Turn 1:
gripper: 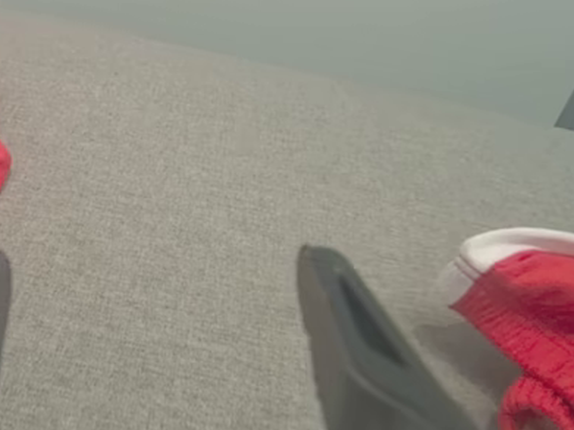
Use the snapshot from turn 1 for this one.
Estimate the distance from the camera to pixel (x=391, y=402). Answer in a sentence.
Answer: It's about 7.8 centimeters away.
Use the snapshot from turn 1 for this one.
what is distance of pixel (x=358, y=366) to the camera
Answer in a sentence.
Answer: Pixel (x=358, y=366) sits about 8.3 centimeters away.
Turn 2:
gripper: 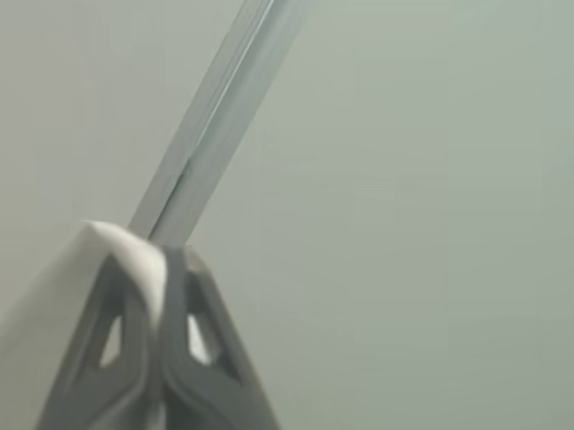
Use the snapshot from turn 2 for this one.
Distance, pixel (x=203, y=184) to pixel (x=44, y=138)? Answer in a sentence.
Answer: My estimate is 17.8 centimeters.
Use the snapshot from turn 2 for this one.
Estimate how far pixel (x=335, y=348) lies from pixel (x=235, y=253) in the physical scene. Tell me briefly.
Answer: Estimated: 19.6 centimeters.
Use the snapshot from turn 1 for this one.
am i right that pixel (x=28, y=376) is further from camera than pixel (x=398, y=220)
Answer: No.
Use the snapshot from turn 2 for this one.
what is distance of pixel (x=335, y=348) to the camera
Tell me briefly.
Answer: 90.4 centimeters or so.
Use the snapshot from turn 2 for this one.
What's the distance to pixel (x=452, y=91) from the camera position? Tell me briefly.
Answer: 89.1 centimeters, roughly.
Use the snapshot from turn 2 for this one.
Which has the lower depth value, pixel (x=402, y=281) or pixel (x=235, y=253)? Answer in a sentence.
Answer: Pixel (x=235, y=253) is nearer.
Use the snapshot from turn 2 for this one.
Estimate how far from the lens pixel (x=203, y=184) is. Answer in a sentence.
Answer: I'd say 74.9 centimeters.
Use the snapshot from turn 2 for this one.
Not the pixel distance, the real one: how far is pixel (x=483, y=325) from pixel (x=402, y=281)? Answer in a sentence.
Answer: That's roughly 16.5 centimeters.
